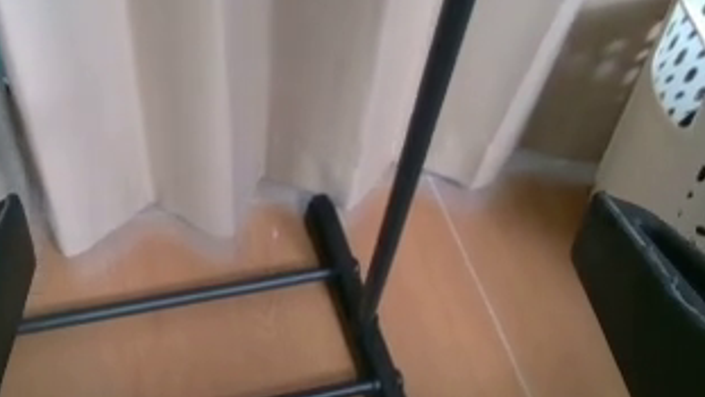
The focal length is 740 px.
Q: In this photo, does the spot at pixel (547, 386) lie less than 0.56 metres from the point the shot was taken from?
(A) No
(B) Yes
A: A
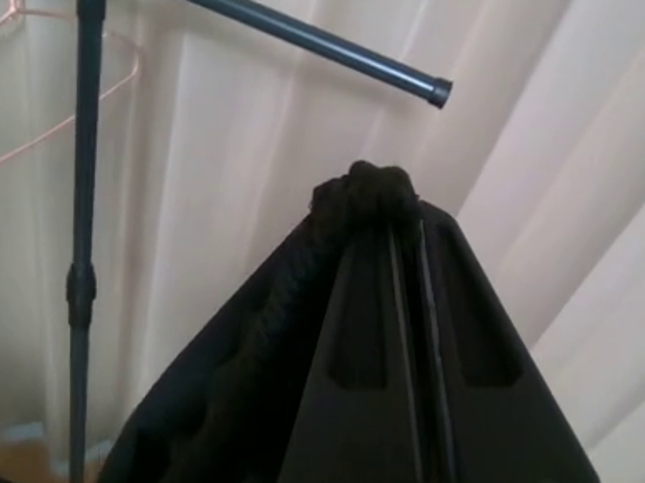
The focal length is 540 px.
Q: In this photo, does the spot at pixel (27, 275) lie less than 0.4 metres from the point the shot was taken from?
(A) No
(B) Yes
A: A
